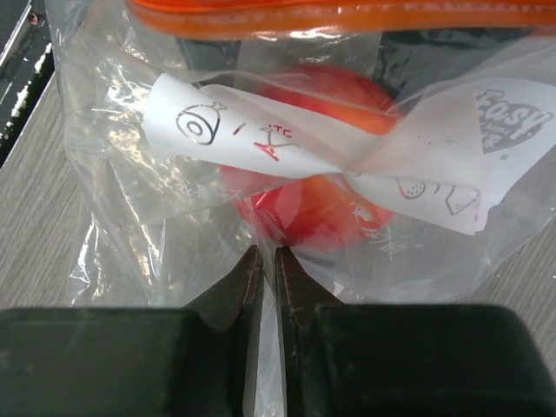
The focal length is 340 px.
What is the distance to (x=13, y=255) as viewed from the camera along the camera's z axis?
7.24 inches

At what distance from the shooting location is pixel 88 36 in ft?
0.57

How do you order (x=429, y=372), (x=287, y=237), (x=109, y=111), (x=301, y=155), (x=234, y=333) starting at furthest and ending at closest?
(x=109, y=111), (x=287, y=237), (x=301, y=155), (x=234, y=333), (x=429, y=372)

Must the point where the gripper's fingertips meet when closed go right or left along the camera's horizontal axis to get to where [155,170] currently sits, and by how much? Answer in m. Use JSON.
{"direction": "left", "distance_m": 0.059}

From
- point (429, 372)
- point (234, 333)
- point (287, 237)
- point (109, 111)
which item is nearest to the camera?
point (429, 372)

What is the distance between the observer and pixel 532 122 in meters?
0.11

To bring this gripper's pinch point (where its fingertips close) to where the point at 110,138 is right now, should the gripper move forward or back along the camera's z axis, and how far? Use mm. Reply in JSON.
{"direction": "forward", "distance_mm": 30}

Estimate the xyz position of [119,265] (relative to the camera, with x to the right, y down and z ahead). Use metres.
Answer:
(-0.087, 0.030, 0.193)

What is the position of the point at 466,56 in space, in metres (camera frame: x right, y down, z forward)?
(0.065, -0.052, 0.113)

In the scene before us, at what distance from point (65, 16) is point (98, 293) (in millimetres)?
147

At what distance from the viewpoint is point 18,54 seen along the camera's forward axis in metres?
0.18

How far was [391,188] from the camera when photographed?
9.8 centimetres

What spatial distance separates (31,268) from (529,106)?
0.771 ft

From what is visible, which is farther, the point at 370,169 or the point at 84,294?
the point at 84,294

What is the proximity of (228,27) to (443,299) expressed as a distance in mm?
187

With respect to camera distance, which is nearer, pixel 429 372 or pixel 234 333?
pixel 429 372

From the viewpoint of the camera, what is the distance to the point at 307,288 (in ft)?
0.31

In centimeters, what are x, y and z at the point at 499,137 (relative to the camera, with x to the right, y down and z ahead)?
(7.3, -2.4, 10.9)

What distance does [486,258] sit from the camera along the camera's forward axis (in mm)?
202

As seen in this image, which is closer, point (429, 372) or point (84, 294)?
point (429, 372)

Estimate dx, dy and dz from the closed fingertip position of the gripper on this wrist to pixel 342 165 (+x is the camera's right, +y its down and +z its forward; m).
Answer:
(0.021, -0.030, -0.057)

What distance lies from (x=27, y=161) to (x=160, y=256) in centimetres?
8.7

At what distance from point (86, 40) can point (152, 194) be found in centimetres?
8.5

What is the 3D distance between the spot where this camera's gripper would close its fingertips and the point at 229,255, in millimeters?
50

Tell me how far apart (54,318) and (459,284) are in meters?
0.22

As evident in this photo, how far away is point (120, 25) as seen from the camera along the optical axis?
168 millimetres

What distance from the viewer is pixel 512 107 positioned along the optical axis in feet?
0.34
